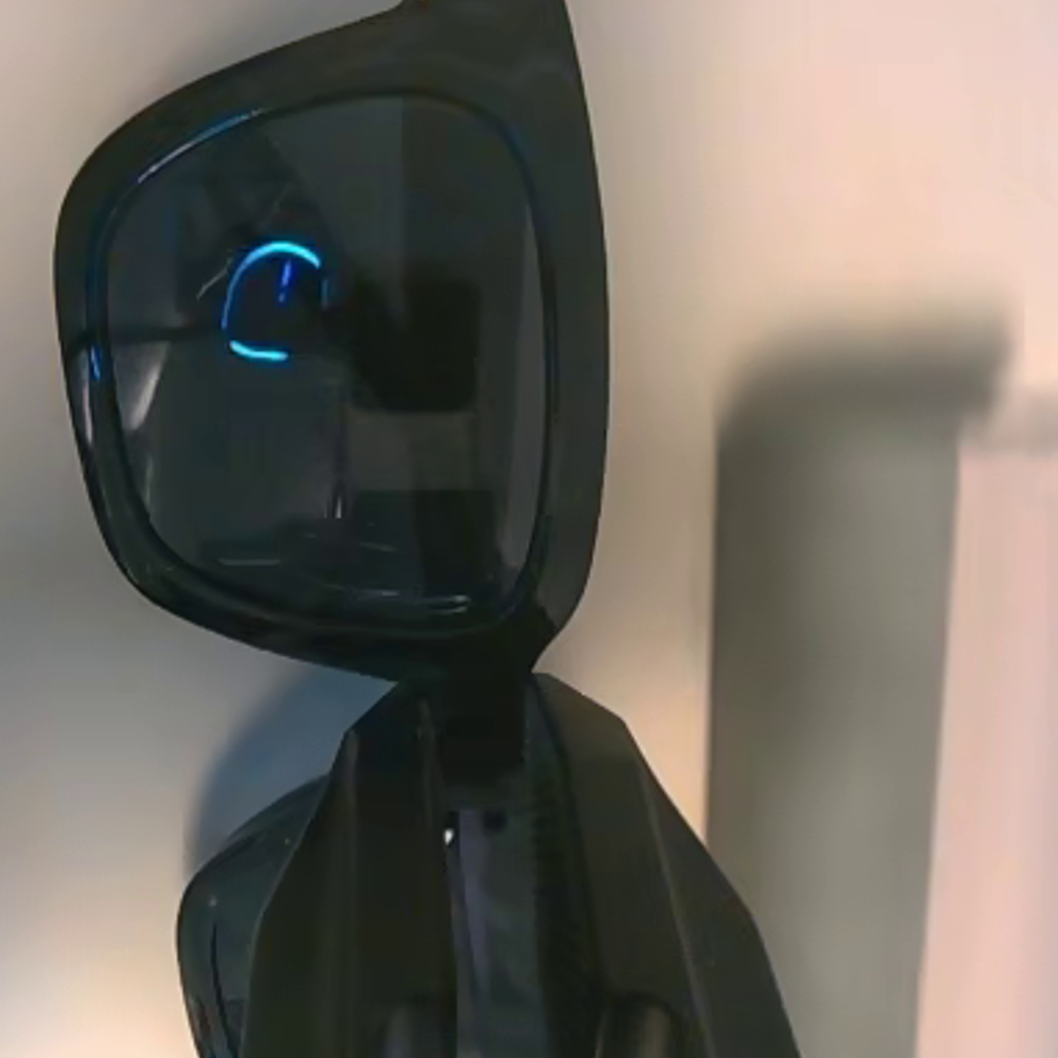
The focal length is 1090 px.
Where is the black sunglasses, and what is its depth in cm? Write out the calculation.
Position in the image: (336, 372)
Endpoints: (65, 365), (605, 310)
Span in the image = √((605 - 65)² + (365 - 310)²) = 543 px
Actual span ≈ 5.8 cm
Distance from the camera = focal length · actual span / span in the image = 1090 · 5.8 / 543 = 11.6 cm
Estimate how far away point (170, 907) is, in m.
0.159
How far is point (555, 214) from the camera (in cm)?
11.3
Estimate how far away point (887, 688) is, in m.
0.181
